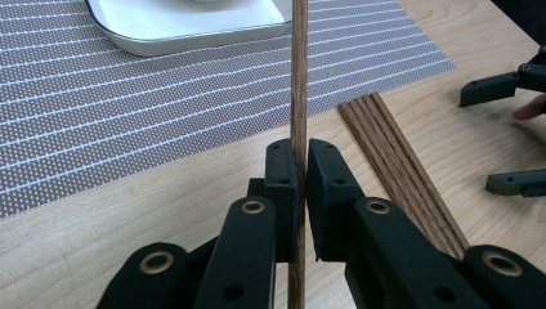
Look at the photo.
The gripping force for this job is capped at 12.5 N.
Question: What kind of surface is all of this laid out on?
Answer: It is laid out on a light tabletop with a wood-grain look, partly covered by a striped mat.

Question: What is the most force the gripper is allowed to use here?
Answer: 12.5 N

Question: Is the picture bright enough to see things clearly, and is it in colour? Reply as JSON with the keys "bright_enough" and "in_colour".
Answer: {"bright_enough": true, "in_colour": true}

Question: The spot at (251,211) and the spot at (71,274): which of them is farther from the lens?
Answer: the spot at (71,274)

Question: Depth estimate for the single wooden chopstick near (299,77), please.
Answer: 9.9 cm

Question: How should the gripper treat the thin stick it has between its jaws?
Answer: It should hold the stick with a gentle but steady grip and move it slowly so it doesn't slip or knock into anything.

